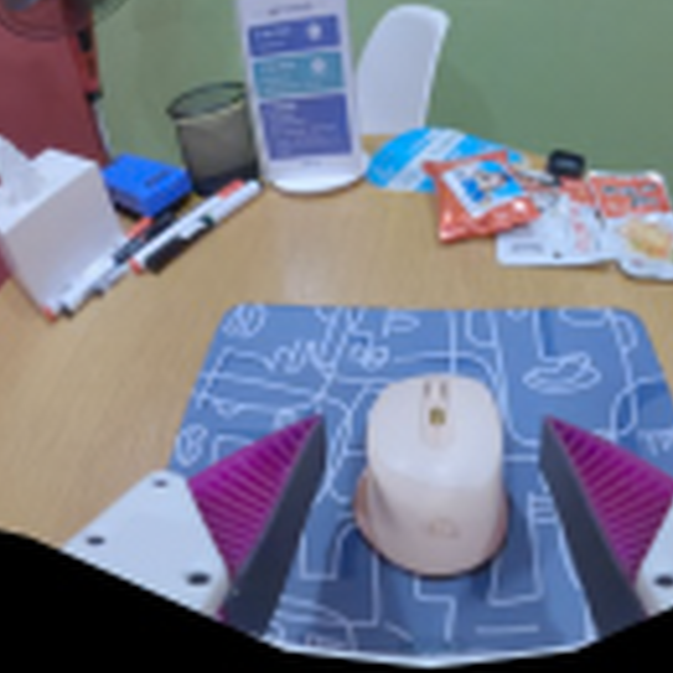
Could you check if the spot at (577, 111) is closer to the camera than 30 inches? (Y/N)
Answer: N
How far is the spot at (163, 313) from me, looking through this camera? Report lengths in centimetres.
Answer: 34.1 centimetres
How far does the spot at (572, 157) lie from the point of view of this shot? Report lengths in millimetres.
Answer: 398 millimetres
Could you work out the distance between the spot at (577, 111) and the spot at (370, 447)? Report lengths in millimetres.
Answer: 1172 millimetres
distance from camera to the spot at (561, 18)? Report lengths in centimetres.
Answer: 79.3 centimetres
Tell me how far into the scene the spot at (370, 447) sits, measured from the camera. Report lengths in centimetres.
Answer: 20.0 centimetres
